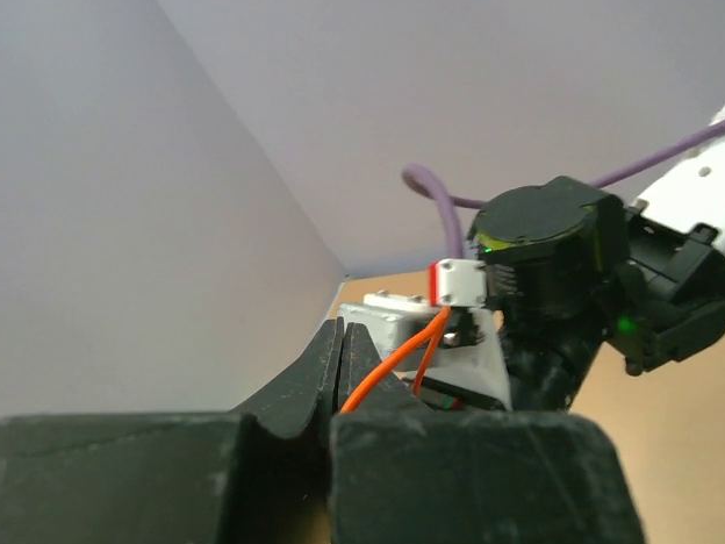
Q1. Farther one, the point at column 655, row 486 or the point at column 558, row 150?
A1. The point at column 558, row 150

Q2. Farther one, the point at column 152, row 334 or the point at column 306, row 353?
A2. The point at column 152, row 334

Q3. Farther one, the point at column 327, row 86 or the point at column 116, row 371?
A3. The point at column 327, row 86

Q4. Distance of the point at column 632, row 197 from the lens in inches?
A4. 28.0 inches

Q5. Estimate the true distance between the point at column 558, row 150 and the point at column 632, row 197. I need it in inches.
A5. 5.5 inches

